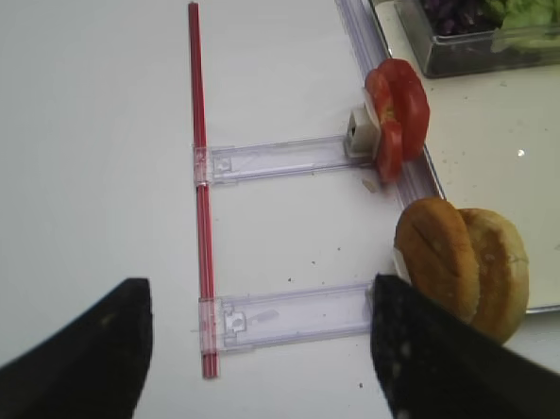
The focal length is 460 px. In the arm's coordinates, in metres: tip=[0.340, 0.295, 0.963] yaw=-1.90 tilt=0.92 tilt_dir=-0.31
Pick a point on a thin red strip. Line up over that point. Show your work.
Thin red strip: at (204, 219)
Spot straight below the gripper: (265, 412)
Offset right in the image ≈ -0.048 m
Offset up in the image ≈ 0.142 m
Image right, in the arm's axes = (cos(yaw), sin(yaw)) = (cos(-1.90), sin(-1.90)) = (-0.323, -0.946)
Image up, in the arm's axes = (-sin(yaw), cos(yaw)) = (0.946, -0.323)
Move = offset right × image right + offset up × image up = -0.048 × (-0.323, -0.946) + 0.142 × (0.946, -0.323) = (0.150, 0.000) m
Goal = tip + move = (0.340, 0.295) + (0.150, 0.000) = (0.490, 0.295) m
Length of the move = √(0.150² + 0.000²) = 0.150 m
Lined up to begin with (within 0.02 m)? 0.150 ≥ 0.02, so no
